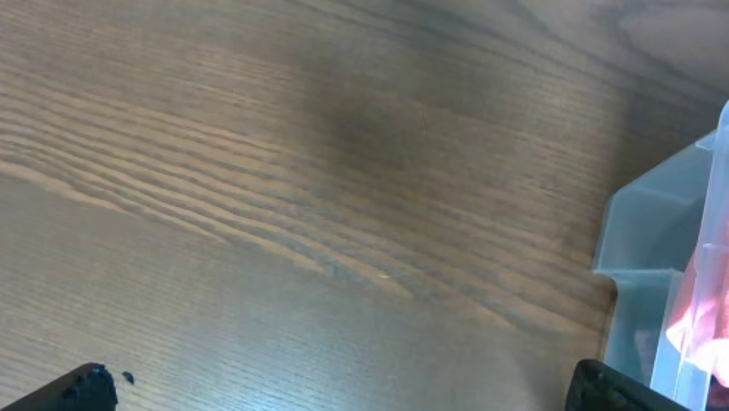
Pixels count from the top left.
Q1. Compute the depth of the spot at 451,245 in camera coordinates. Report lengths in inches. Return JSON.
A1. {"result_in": 13.8}

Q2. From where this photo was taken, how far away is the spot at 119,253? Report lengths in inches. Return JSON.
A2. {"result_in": 13.2}

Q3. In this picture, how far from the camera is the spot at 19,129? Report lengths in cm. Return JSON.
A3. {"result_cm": 35.1}

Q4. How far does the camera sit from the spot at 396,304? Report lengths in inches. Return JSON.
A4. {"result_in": 13.4}

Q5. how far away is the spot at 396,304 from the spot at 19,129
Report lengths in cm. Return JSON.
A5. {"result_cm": 31.9}

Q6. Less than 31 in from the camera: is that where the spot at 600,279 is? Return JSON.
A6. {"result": true}

